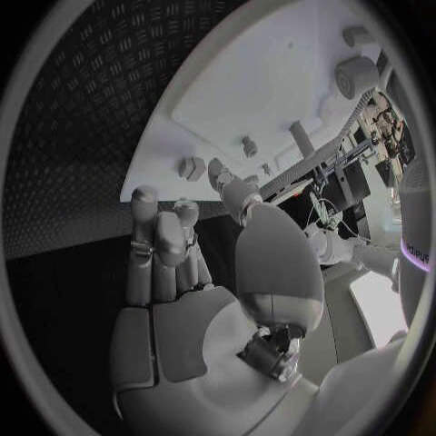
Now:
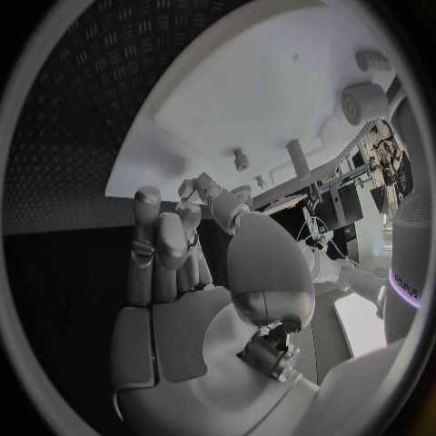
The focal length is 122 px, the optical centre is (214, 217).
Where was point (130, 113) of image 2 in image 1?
[145, 114]
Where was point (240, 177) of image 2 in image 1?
[248, 165]
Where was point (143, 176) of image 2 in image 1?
[158, 175]
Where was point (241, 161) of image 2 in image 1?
[249, 147]
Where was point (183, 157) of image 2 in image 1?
[195, 152]
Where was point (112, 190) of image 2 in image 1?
[127, 194]
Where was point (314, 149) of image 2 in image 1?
[316, 129]
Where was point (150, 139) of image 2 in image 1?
[164, 137]
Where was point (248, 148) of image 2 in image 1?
[255, 134]
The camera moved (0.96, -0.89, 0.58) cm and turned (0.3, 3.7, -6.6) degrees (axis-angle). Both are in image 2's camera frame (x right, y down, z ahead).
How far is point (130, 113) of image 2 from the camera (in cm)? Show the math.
Match in image 1: (145, 114)
Lens distortion: too large to triangulate
Depth ≈ 5.9 cm
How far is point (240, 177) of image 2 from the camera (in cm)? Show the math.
Match in image 1: (248, 165)
Lens distortion: too large to triangulate
Depth ≈ 20.6 cm
